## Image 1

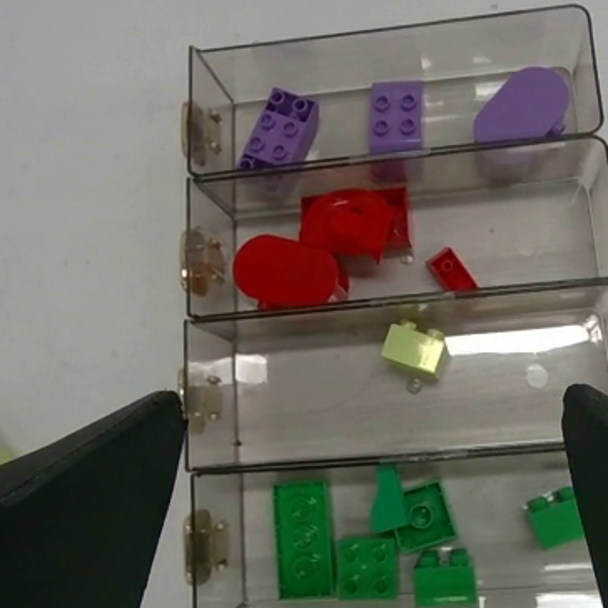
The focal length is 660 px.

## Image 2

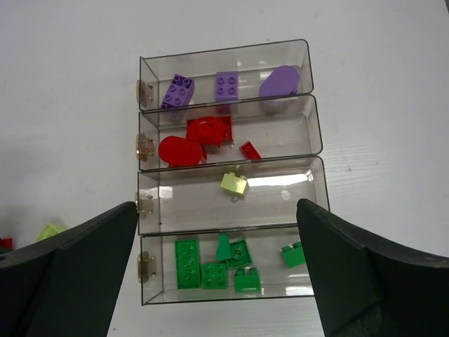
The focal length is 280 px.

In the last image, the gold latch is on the left.
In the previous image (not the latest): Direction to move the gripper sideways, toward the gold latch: left.
